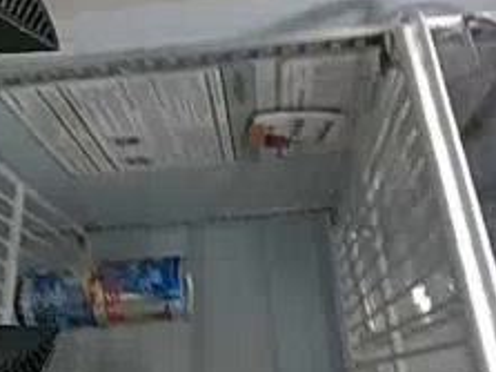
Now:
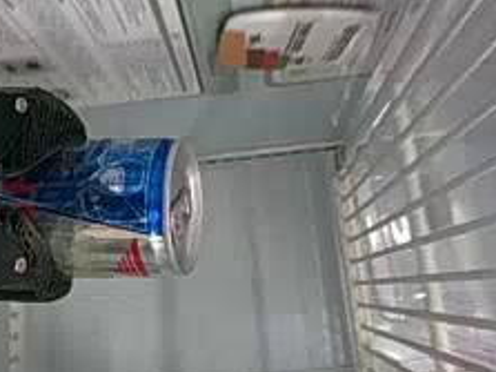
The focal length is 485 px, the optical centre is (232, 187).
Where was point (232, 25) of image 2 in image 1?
[257, 120]
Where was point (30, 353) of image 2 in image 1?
[89, 364]
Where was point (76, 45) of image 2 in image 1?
[162, 130]
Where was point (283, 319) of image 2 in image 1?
[291, 342]
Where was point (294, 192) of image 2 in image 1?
[300, 243]
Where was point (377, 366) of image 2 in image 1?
out of view
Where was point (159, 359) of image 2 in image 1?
out of view
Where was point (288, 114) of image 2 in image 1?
[293, 179]
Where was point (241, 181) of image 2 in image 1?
[259, 233]
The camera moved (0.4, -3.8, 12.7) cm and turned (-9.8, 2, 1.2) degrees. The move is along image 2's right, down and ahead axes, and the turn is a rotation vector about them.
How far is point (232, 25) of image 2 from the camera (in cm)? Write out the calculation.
Match in image 1: (257, 120)
Lens distortion: small
With the camera's turn undone = (257, 120) rotated by (9.8, -2, -1.2) degrees = (238, 32)
Parallax in y = 32 - 25 = 7 px, too small to triangulate
Depth by eye ≈ 20.1 cm
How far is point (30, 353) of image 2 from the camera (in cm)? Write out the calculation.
Match in image 1: (89, 364)
Lens distortion: small
With the camera's turn undone = (89, 364) rotated by (9.8, -2, -1.2) degrees = (80, 279)
Parallax in y = 279 - 353 = -74 px
Pixels from centre = 279 - 187 = 92 px
Depth = (focal length * move down - pixels from centre * move ahead) / parallax = (485 * (-3.8) - 92 * 12.7) / (-74) = (-1843 - 1168.4) / (-74) = -3011.4 / (-74) = 40.7 cm
